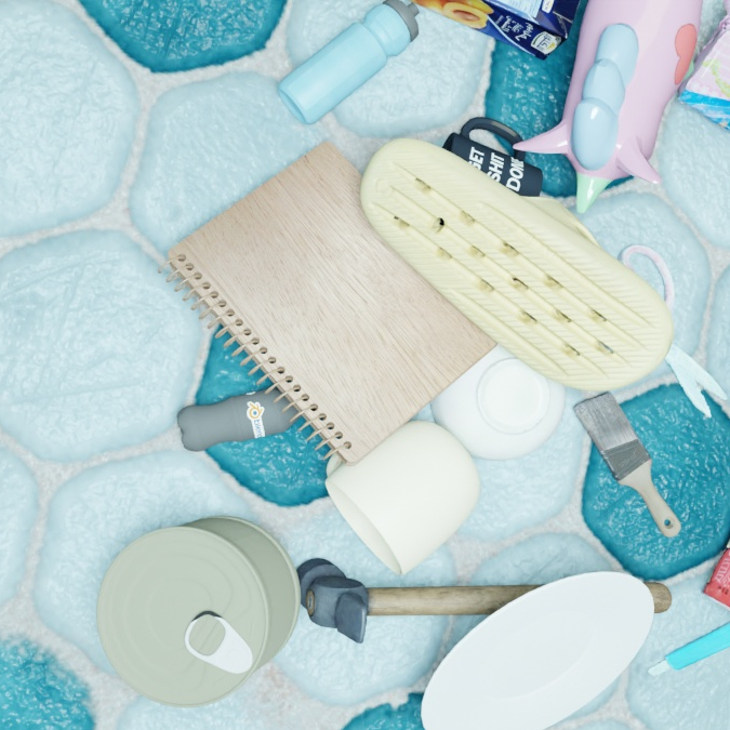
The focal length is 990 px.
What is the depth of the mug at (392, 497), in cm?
78.5
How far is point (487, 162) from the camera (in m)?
0.771
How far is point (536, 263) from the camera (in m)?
0.717
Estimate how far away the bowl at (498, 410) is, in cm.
81.5
